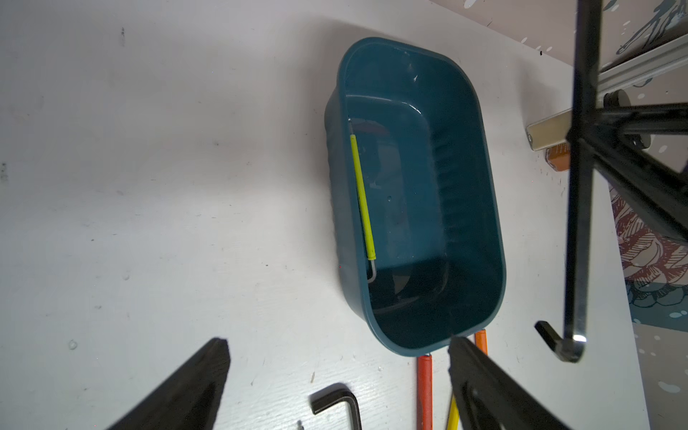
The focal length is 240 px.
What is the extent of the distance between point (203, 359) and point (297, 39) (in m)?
0.271

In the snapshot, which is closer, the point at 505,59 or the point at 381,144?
the point at 381,144

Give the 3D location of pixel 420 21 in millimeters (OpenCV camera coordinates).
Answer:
(112, -243, 332)

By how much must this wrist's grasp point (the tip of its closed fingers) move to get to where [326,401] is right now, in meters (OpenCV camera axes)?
(-0.012, 0.106, 0.115)

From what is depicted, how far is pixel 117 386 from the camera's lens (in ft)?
0.526

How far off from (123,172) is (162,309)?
0.320 ft

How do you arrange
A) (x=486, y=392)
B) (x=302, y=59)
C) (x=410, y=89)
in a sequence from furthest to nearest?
(x=410, y=89), (x=302, y=59), (x=486, y=392)

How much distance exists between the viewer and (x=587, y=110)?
0.390ft

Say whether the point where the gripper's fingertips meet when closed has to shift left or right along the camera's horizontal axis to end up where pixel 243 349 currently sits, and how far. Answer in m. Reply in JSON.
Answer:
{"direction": "left", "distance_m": 0.078}

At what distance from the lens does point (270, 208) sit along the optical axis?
216 millimetres

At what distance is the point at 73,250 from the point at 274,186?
139mm

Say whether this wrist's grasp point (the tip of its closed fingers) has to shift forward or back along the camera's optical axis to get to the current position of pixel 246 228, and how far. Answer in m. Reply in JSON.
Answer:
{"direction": "forward", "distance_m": 0.111}

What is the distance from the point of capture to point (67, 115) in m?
0.166

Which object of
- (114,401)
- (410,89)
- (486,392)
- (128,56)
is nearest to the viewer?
(486,392)

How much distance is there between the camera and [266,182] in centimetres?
21.8

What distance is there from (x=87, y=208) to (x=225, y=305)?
0.369ft

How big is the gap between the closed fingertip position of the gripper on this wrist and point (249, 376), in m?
0.143

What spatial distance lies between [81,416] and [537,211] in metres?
0.556

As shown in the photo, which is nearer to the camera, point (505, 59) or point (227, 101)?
point (227, 101)

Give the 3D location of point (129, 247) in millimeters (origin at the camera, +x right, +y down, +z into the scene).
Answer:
(-151, 25, 172)

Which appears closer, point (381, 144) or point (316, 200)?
point (316, 200)

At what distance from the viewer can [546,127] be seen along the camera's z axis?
380 mm

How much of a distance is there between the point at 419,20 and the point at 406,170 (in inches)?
8.17

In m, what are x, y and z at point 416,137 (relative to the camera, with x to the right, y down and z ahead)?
(0.094, -0.083, 0.294)

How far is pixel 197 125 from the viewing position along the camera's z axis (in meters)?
0.200

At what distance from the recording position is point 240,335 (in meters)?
0.194

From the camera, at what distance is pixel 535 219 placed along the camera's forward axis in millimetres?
389
